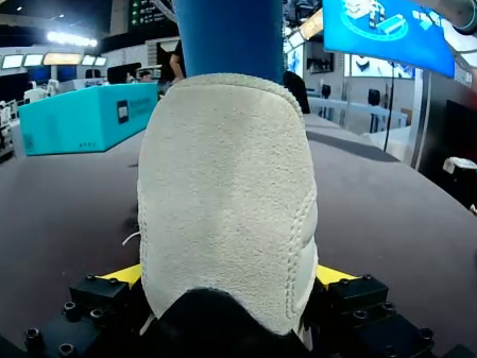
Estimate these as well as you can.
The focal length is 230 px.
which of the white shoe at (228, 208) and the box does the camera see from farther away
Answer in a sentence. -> The box, it's more distant.
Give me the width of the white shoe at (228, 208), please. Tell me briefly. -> Probably around 5.9 cm.
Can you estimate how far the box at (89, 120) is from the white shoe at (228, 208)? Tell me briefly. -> Somewhere around 45.4 cm.
